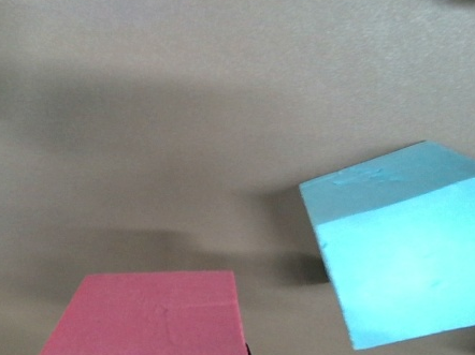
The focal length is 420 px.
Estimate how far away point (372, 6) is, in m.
0.176
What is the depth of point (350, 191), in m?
0.171
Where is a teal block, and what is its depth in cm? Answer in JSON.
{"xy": [411, 225], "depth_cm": 14.6}
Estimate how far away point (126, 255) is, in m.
0.233
